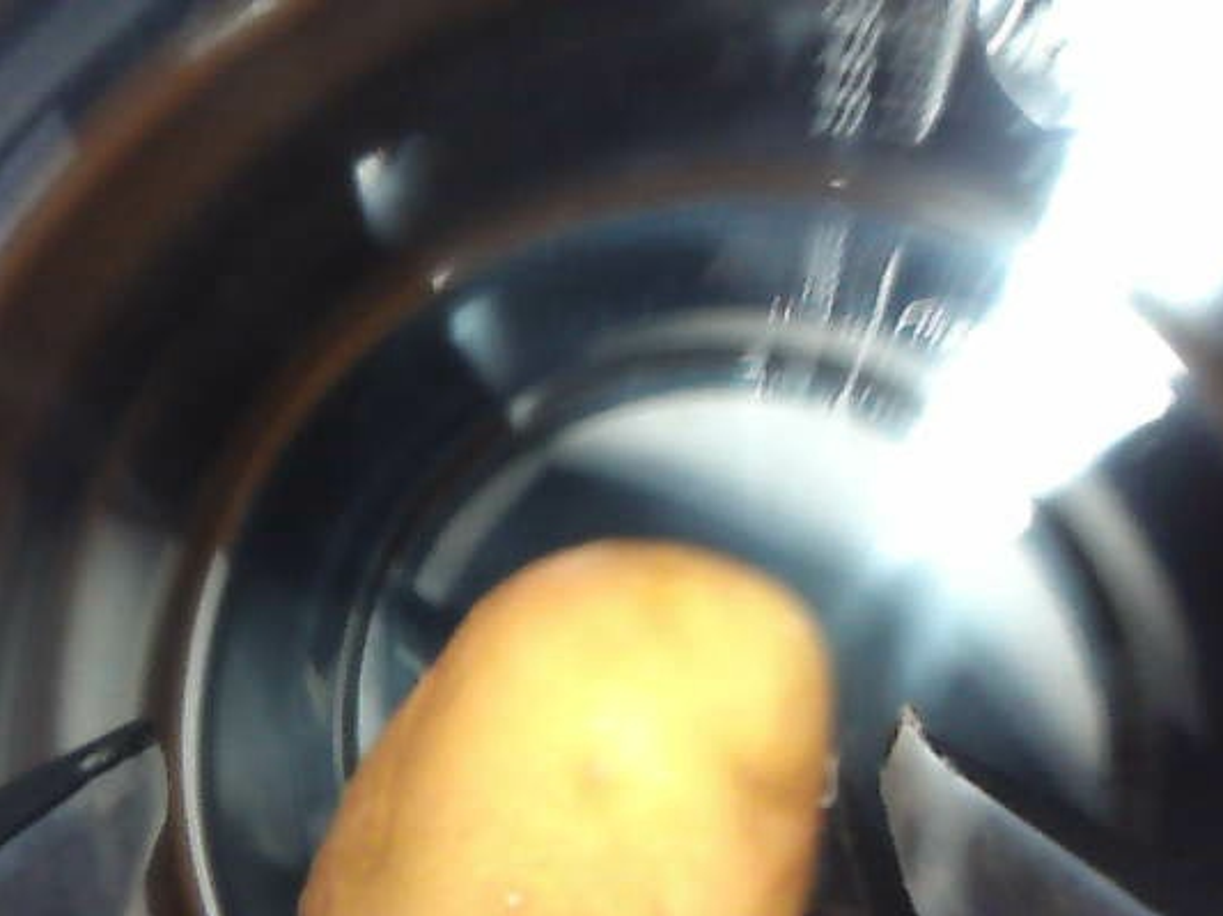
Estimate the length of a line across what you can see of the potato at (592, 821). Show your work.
Physical size ≈ 6.1 cm
Endpoints: (333, 821), (818, 821)
Size in pixels = 818 − 333 = 485 px
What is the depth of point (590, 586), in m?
0.128
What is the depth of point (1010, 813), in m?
0.106
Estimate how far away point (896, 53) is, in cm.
13.7
